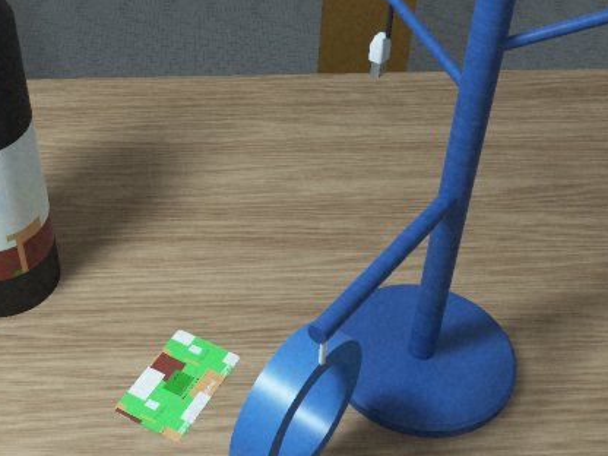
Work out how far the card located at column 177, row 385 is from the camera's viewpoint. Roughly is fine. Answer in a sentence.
The picture puts the card located at column 177, row 385 at a depth of 646 millimetres.
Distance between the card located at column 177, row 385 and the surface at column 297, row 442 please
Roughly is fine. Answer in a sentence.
As the crow flies, the card located at column 177, row 385 to the surface at column 297, row 442 is 122 millimetres.
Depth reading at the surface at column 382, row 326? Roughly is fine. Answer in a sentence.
Seen from the camera, the surface at column 382, row 326 lies at a depth of 681 millimetres.
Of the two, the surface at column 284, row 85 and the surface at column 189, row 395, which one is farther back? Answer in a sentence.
Between the surface at column 284, row 85 and the surface at column 189, row 395, the object deeper in the scene is the surface at column 284, row 85.
